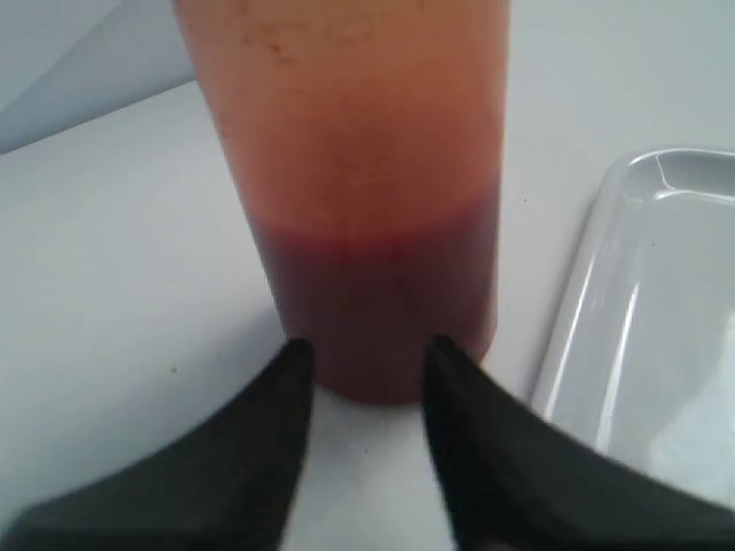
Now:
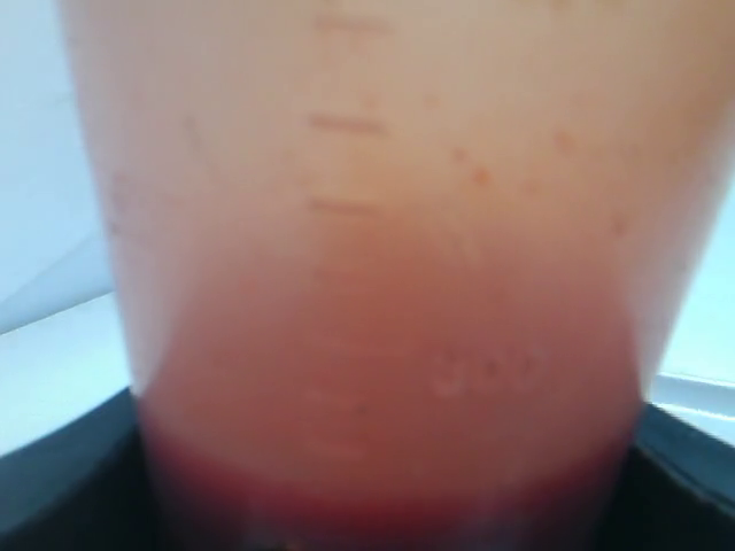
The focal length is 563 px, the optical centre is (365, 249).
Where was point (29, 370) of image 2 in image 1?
[60, 181]
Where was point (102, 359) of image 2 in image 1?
[151, 169]
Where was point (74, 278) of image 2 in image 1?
[104, 63]
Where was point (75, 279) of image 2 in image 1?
[106, 65]
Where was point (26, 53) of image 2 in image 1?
out of view
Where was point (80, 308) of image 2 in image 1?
[120, 108]
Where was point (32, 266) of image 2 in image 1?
[46, 42]
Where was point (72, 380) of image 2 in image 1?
[115, 194]
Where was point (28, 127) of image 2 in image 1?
out of view
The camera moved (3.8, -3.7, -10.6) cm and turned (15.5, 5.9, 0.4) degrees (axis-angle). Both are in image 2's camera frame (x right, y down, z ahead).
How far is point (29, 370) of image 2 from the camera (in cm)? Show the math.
Same point in image 1: (60, 181)
Lens distortion: small
Corrected for the turn = (60, 181) rotated by (-15.5, -5.9, -0.4) degrees = (-22, 337)
Shift in x = -22 - 29 = -51 px
Pixels from centre = -22 - 365 = -387 px
Depth = (focal length * move right - pixels from centre * move ahead) / shift = (563 * 3.8 - (-387) * (-10.6)) / (-51) = (2139.4 - 4102.2) / (-51) = -1962.8 / (-51) = 38.5 cm
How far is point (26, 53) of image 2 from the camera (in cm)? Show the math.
Same point in image 1: out of view, so can't triangulate
Depth by eye ≈ 34.5 cm
